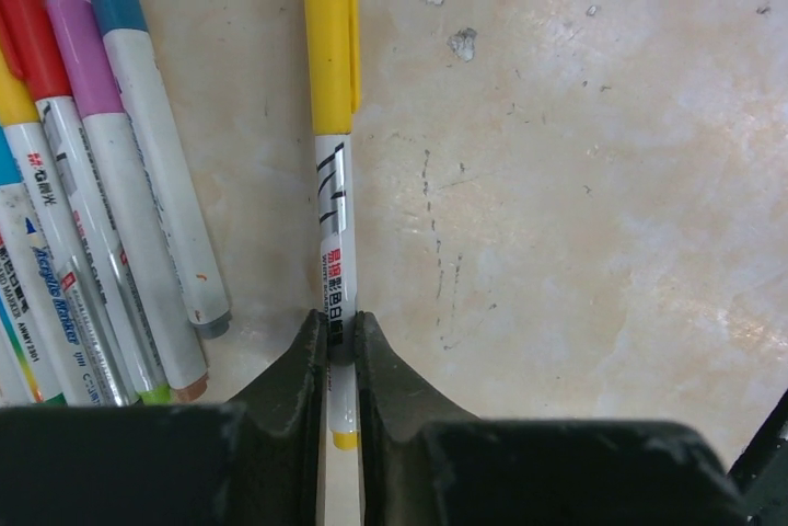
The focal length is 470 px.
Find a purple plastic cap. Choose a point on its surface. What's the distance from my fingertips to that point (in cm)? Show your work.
Where the fingertips would meet: at (343, 324), depth ~ 14.9 cm
Purple plastic cap: at (79, 41), depth ~ 12.8 cm
Forward = object depth - fingertip depth = 12.8 - 14.9 = -2.1 cm
Right of the fingertips ~ -7.2 cm
Down from the fingertips ~ -8.0 cm
Total distance = sqrt(forward**2 + right**2 + down**2) = sqrt((-2.1)**2 + (-7.2)**2 + (-8.0)**2) = 11.0 cm
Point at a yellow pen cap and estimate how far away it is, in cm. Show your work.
Location: (340, 48)
Edge pixels: (308, 67), (359, 66)
Size in pixels = sqrt((359 - 308)**2 + (67 - 66)**2) = 51 px
Physical size ~ 1.4 cm
Depth = focal length * physical size / size in pixels = 470 * 1.4 / 51 = 12.9 cm
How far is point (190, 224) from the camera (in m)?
0.15
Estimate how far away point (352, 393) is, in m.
0.15
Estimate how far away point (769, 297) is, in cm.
16.4
